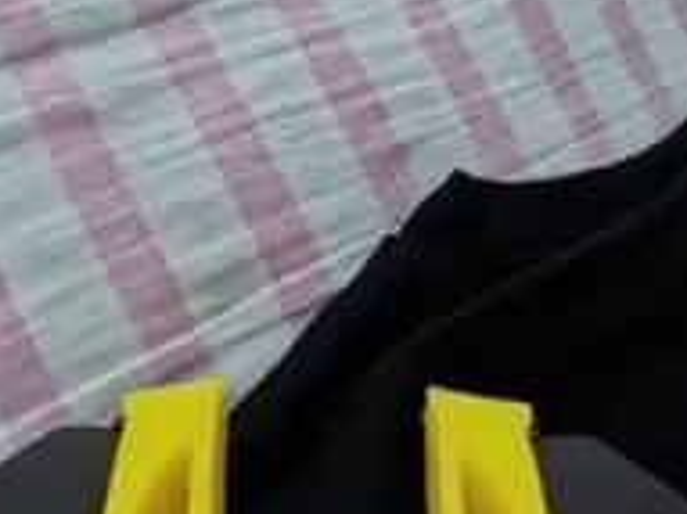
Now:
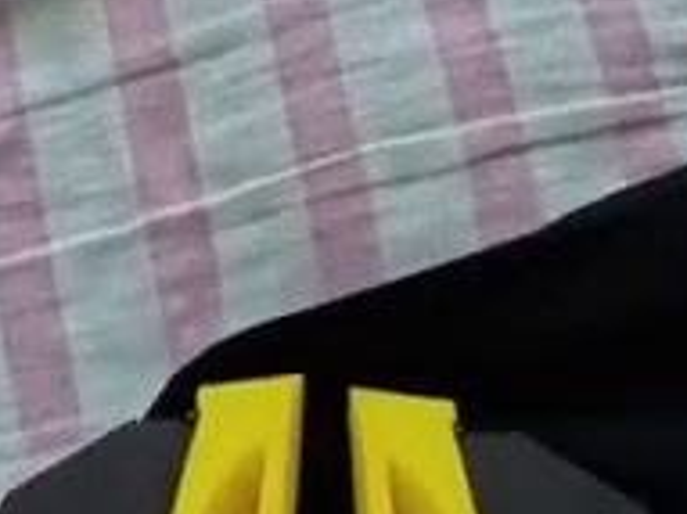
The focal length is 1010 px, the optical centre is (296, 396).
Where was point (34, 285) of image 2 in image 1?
out of view
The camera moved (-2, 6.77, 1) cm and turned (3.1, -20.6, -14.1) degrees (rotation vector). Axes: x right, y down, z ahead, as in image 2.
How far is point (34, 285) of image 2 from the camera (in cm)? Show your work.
Match in image 1: out of view, so can't triangulate
Depth by eye ≈ 20.0 cm
